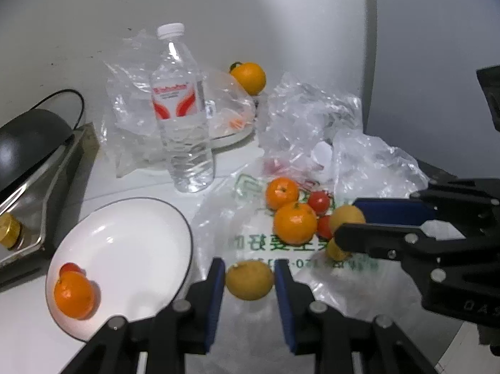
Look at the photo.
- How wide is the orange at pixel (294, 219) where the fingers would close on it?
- 0.044 m
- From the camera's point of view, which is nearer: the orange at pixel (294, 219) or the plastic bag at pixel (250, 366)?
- the plastic bag
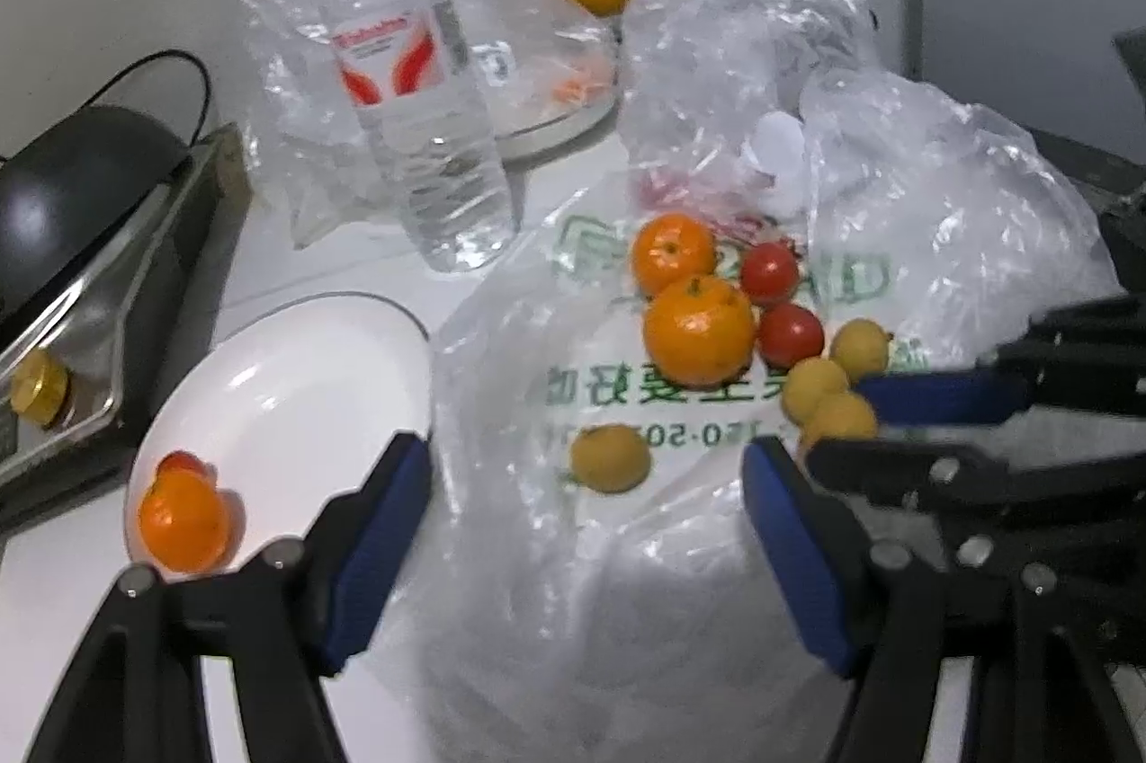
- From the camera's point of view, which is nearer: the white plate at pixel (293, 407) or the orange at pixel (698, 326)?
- the orange
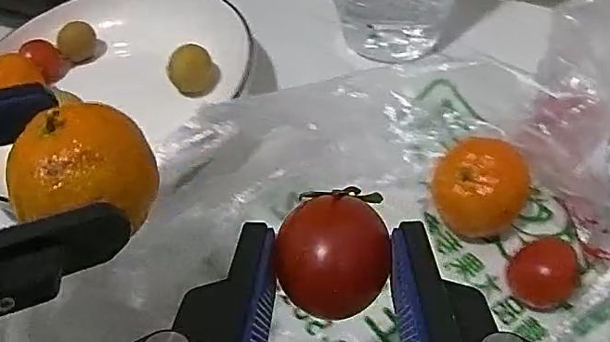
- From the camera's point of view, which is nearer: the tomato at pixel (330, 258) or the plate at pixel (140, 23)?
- the tomato
